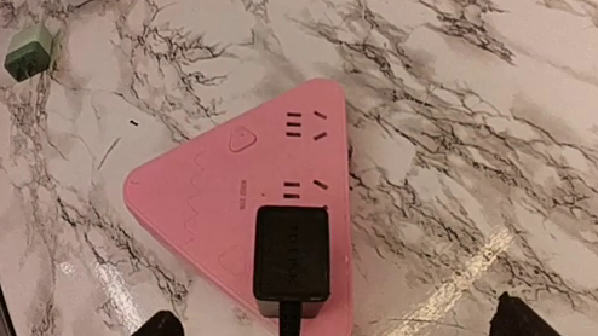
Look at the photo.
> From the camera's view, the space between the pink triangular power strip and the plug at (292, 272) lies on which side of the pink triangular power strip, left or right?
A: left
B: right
B
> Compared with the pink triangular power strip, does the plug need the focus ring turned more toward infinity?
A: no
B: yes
A
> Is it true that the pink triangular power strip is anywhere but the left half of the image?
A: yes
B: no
B
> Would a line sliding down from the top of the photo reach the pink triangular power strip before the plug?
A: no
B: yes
B
